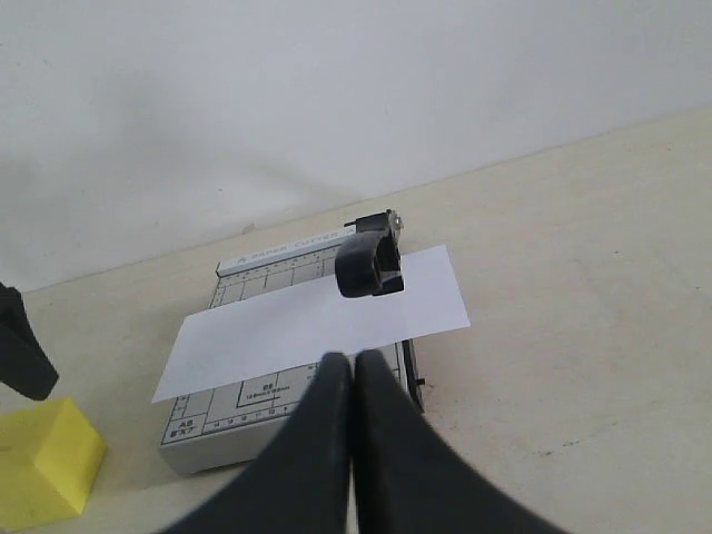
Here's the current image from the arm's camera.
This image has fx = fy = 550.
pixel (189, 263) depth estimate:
70.4 cm
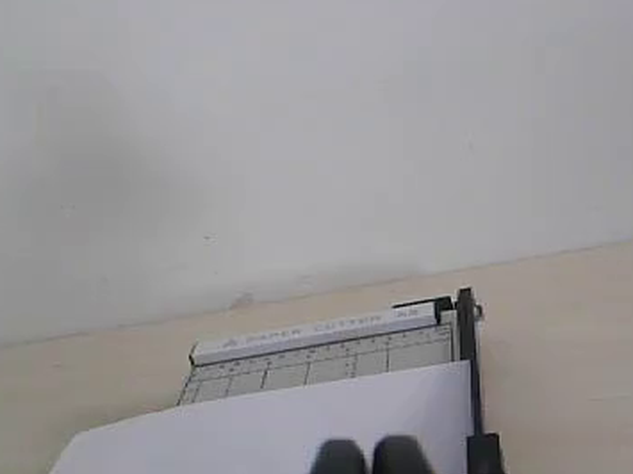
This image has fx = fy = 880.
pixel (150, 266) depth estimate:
74.5 cm
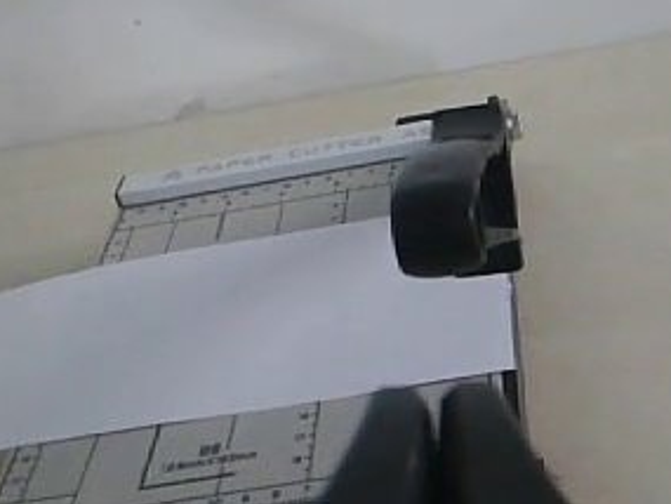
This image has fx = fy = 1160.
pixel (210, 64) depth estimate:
69.8 cm
